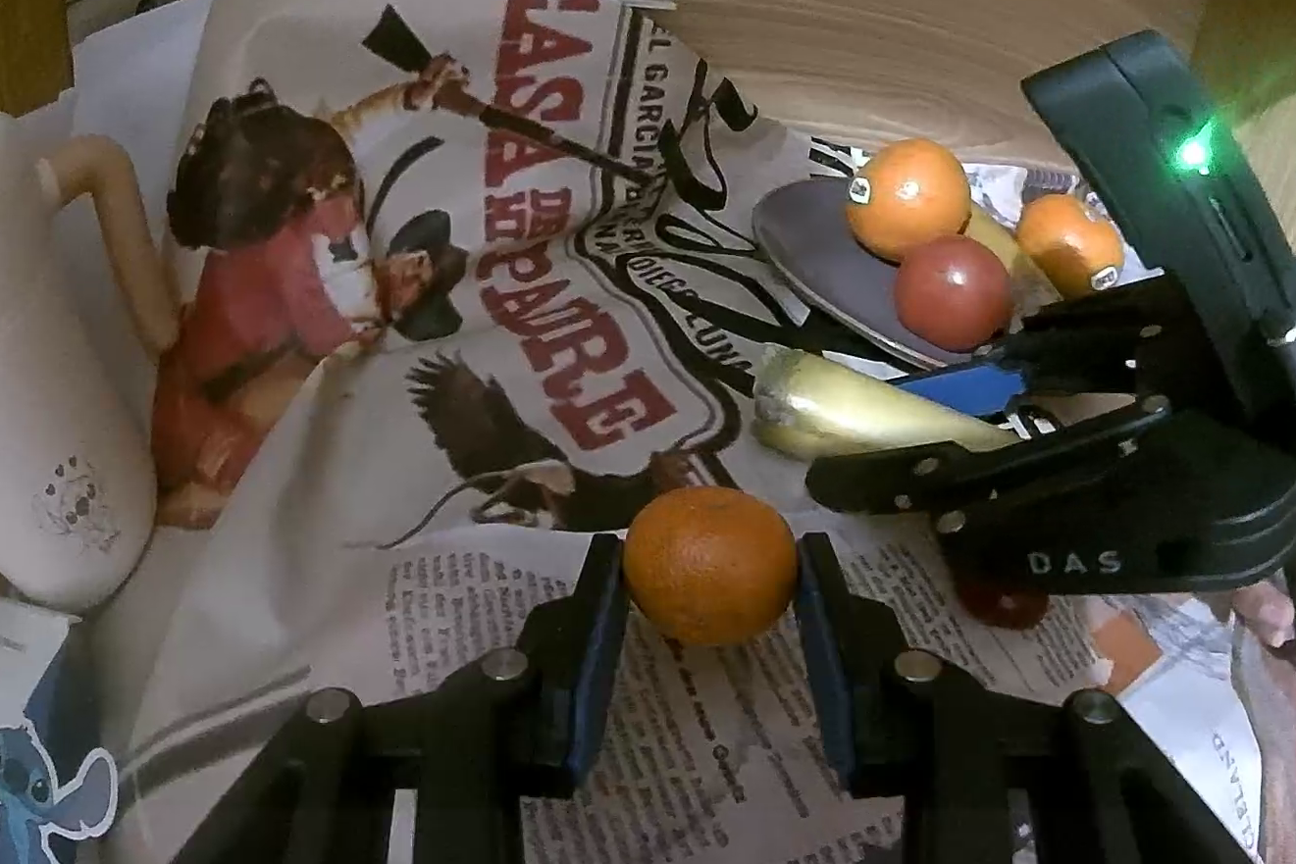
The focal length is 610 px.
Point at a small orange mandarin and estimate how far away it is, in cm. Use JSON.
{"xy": [710, 563], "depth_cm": 10.2}
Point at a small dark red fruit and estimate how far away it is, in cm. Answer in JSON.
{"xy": [1003, 602], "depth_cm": 14.7}
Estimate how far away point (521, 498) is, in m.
0.164
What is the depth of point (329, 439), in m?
0.162
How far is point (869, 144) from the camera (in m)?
0.400
